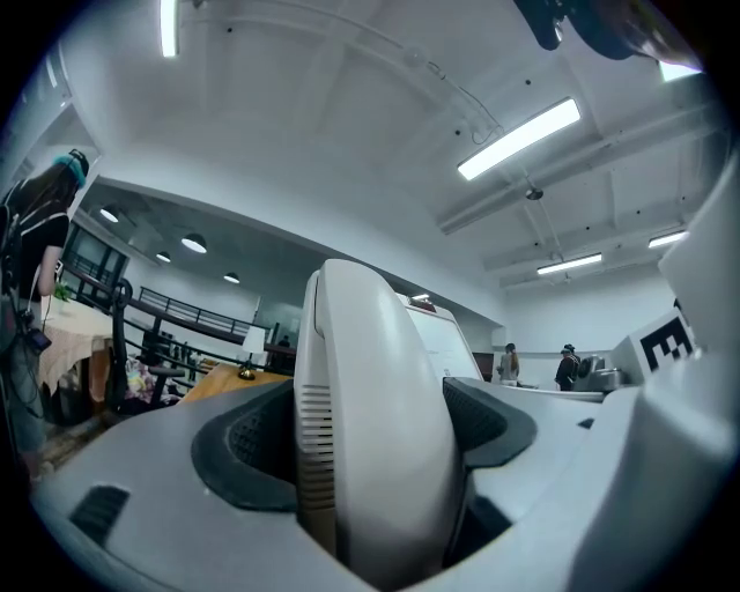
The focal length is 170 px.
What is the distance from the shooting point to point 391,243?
2471 mm

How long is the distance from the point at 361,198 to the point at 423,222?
1.22 m

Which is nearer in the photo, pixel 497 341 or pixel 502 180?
pixel 502 180

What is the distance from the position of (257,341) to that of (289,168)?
7.101 feet

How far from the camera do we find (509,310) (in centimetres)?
412.2

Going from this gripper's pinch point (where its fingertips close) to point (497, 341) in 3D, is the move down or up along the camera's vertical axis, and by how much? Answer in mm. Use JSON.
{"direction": "down", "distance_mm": 1205}

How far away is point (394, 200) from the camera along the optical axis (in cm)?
264.7

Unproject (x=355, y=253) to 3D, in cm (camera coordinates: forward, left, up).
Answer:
(212.4, 19.5, 51.4)

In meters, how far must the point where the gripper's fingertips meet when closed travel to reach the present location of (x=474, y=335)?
5.87

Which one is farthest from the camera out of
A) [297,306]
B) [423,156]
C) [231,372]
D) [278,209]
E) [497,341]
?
[297,306]

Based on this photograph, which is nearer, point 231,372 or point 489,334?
point 231,372

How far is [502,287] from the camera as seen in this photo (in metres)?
4.10

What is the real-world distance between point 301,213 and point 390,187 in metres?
1.60

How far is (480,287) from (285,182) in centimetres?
411.8

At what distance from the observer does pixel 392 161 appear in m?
2.25

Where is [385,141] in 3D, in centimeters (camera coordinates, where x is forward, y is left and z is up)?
(199.8, -20.2, 217.4)

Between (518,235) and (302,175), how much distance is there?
3887 millimetres

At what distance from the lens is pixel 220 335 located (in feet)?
4.29

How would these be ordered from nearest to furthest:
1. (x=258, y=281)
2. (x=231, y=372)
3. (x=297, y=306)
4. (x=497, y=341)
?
1. (x=231, y=372)
2. (x=497, y=341)
3. (x=258, y=281)
4. (x=297, y=306)

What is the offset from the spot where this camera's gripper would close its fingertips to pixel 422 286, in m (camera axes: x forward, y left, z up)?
(2.494, -0.775, 0.191)

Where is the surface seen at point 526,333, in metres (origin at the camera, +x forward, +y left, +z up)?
(3.585, -4.008, -0.994)

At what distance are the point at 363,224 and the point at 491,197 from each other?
2010 mm

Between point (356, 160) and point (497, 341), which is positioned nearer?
point (356, 160)

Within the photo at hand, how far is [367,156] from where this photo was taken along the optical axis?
2.25 metres

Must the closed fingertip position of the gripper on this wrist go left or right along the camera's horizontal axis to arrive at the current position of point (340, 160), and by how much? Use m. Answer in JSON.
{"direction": "left", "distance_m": 0.474}

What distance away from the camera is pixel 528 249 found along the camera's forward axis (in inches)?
113.88

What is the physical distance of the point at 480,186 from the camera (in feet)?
7.20
